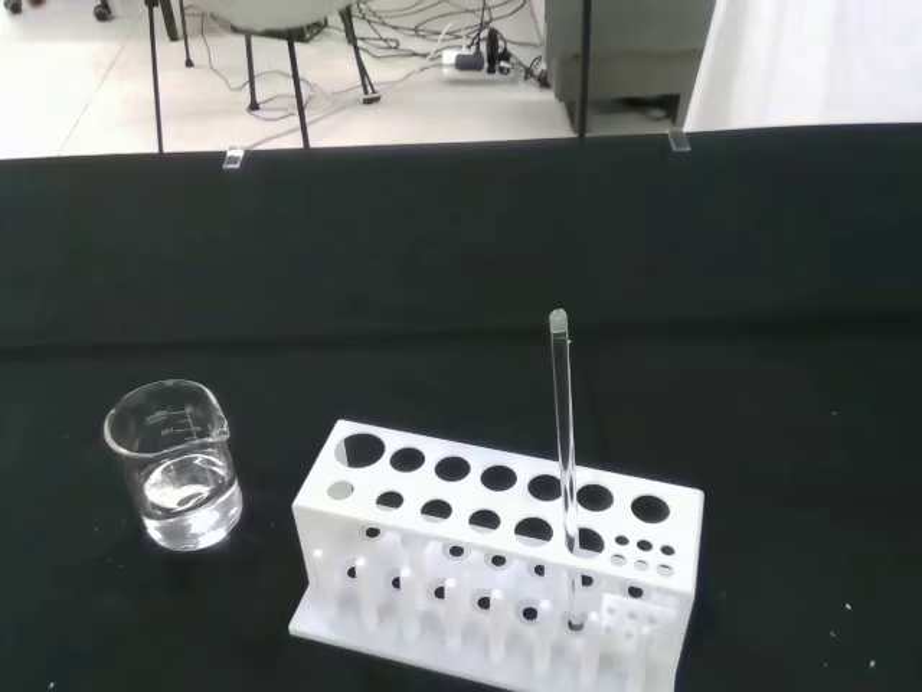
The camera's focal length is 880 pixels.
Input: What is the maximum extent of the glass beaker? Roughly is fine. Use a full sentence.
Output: Lengthwise, the glass beaker comes in at around 4 inches.
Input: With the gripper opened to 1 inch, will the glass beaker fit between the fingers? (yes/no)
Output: no
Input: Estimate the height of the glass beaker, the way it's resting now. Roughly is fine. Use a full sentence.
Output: As it sits, the glass beaker is 4 inches tall.
